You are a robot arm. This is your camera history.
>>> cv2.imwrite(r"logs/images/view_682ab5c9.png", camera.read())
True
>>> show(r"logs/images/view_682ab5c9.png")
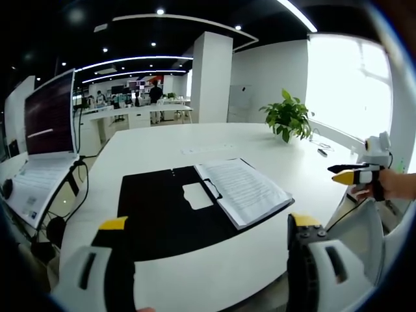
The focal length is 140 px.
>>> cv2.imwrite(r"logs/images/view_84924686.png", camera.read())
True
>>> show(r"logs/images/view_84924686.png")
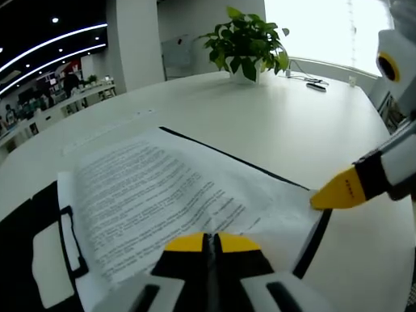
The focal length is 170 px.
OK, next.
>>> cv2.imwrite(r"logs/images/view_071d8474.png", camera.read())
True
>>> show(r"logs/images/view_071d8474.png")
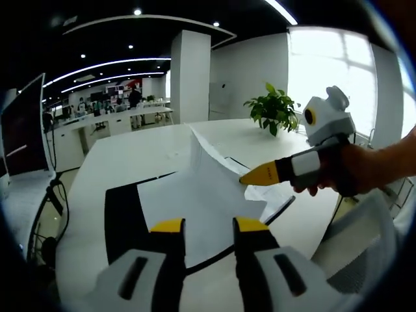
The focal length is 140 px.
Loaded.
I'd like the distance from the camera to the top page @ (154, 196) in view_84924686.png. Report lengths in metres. From where the picture was taken, the top page @ (154, 196) in view_84924686.png is about 0.16 meters away.
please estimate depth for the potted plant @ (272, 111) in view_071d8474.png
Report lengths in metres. The potted plant @ (272, 111) in view_071d8474.png has a depth from the camera of 0.81 meters.
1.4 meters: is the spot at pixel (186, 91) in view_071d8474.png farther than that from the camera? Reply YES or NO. YES.
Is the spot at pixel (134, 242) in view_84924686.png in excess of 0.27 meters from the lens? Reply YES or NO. NO.
